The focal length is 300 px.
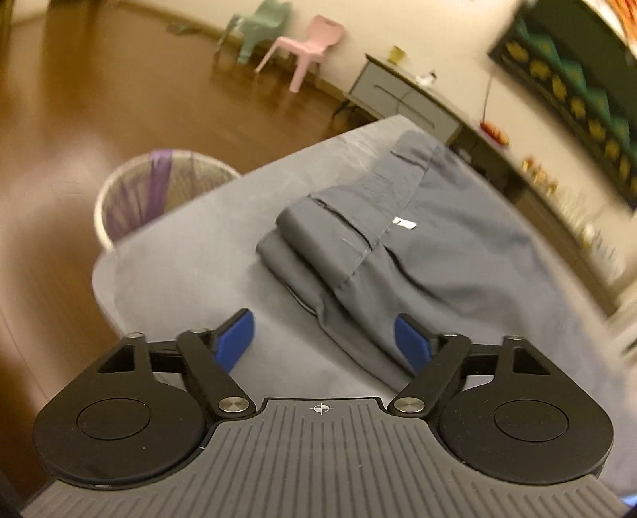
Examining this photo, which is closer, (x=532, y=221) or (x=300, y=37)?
(x=532, y=221)

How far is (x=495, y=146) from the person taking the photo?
144.3 cm

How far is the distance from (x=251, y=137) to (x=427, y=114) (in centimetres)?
97.3

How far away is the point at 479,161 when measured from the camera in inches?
65.58

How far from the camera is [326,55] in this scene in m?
1.88

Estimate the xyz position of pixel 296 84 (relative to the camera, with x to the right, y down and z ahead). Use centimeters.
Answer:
(-18.8, -110.7, 173.2)

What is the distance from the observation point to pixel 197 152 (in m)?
1.00

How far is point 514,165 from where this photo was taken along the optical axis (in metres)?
1.42

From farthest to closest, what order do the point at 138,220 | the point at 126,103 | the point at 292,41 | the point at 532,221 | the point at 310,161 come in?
the point at 292,41
the point at 532,221
the point at 126,103
the point at 138,220
the point at 310,161

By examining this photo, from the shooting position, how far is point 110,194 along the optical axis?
414mm

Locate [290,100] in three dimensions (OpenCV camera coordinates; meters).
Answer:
(-0.212, -0.929, 1.635)

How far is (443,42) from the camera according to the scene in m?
1.46

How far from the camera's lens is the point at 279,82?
1.76 meters

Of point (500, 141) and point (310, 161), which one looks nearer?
point (310, 161)

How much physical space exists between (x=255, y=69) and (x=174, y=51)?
620mm

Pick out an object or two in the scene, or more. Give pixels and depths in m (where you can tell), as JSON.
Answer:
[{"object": "grey marble table", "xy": [191, 255]}, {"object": "sideboard", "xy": [406, 96], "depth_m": 1.479}, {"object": "mesh waste bin", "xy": [159, 187]}]

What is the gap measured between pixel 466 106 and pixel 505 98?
28.5cm

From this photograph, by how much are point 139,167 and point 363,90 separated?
4.909ft
